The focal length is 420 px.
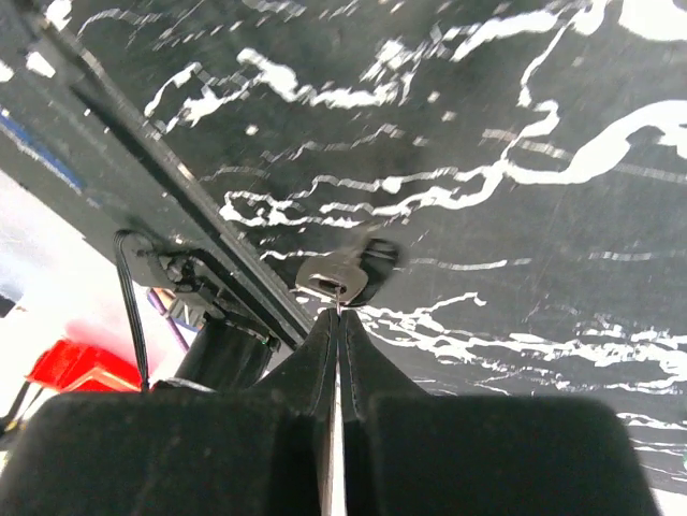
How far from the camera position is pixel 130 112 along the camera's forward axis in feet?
0.604

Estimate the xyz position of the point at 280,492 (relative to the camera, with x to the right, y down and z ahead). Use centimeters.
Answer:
(-0.6, 2.1, 3.8)

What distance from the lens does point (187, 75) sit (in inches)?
6.11

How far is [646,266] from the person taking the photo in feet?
0.524

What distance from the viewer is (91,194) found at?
0.838 ft

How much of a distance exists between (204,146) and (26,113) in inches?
4.25

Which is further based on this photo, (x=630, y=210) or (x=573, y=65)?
(x=630, y=210)

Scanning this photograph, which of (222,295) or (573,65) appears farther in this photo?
(222,295)

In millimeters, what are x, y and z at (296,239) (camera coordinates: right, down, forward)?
(-25, -12, 224)

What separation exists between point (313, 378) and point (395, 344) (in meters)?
0.218

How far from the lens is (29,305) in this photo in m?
0.596

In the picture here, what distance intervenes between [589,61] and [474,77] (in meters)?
0.029

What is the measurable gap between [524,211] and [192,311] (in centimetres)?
30.7

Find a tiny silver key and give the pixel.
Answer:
(336, 278)

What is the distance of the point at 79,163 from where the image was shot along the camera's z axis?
0.776ft

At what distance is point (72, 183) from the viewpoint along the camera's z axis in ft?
0.817

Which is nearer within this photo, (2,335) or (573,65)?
(573,65)

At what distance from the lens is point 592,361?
9.08 inches
